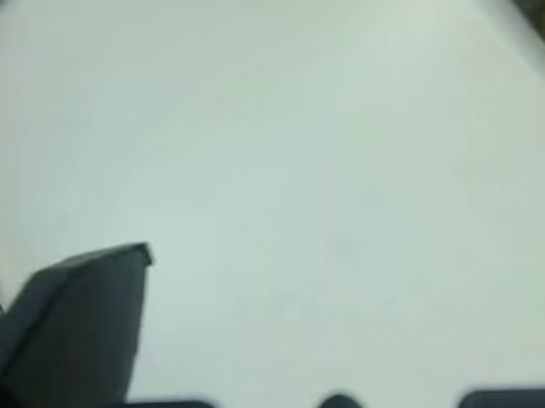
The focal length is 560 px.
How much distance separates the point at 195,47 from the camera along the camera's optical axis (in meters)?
0.37

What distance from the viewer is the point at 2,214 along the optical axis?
9.78 inches

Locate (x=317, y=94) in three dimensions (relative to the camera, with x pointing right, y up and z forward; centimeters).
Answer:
(3.1, 7.4, 38.8)

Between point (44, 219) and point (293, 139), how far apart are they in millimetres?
153

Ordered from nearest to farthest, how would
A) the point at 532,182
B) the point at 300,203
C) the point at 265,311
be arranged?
the point at 265,311 < the point at 300,203 < the point at 532,182

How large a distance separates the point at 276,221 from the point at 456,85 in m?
0.26

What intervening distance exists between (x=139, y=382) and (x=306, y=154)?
0.18 metres

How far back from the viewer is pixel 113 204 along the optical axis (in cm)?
27.2

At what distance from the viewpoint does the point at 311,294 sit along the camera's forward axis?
11.05 inches

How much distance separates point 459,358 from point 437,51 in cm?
30.9

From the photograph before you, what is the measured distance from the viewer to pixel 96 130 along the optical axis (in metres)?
0.30

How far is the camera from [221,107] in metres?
0.34

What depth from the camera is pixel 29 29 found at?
1.049ft

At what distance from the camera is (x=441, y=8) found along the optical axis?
1.829 ft

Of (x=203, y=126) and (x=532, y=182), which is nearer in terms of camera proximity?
(x=203, y=126)

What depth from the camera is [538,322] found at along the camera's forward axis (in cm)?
33.3

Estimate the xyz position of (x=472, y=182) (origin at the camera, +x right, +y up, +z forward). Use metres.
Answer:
(0.148, 0.017, 0.400)

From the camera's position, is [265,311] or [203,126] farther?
[203,126]

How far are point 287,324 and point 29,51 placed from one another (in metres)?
0.19

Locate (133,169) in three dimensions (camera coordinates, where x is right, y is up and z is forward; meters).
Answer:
(-0.067, 0.016, 0.289)

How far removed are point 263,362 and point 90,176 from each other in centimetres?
11.8

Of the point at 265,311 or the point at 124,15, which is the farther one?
the point at 124,15

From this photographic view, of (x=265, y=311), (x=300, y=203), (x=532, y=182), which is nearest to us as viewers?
(x=265, y=311)
